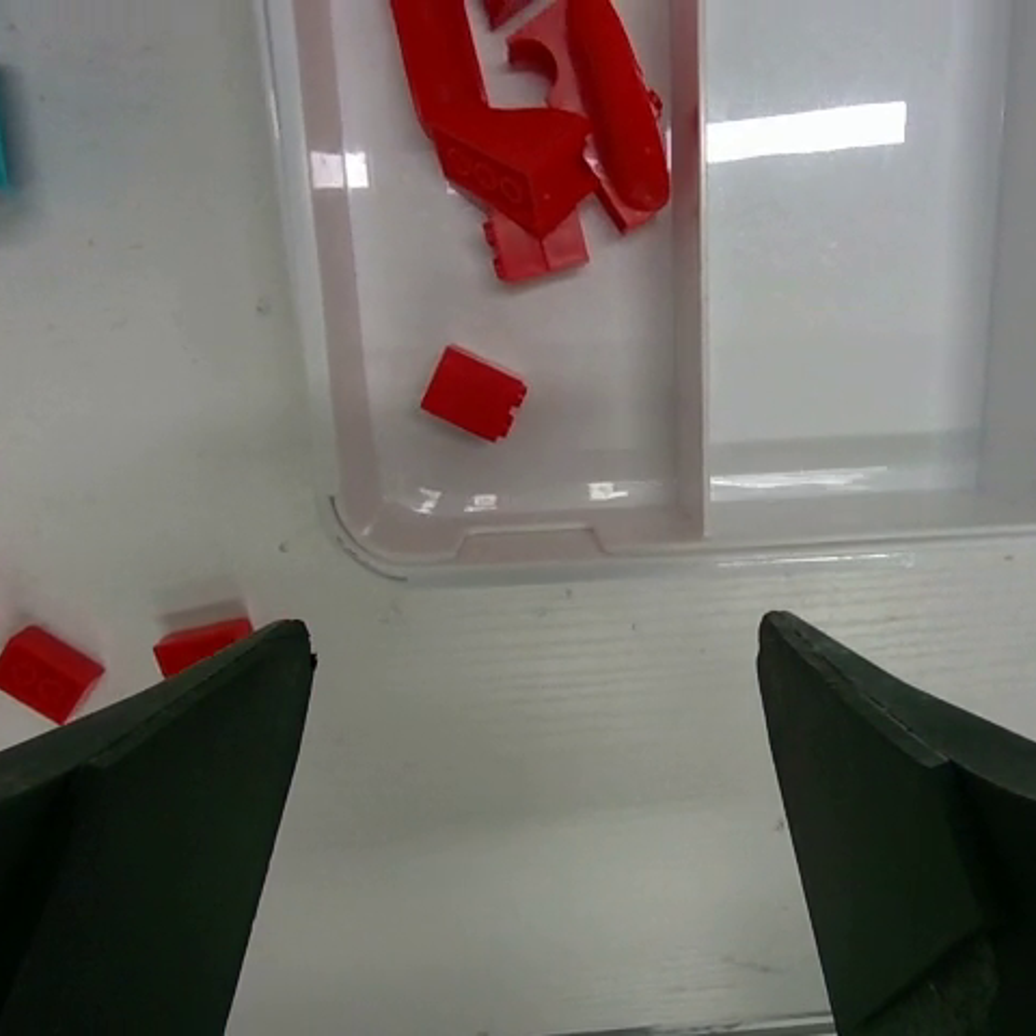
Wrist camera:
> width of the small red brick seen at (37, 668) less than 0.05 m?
yep
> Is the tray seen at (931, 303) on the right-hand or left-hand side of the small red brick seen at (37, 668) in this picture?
right
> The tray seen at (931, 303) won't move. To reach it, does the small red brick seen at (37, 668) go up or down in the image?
up
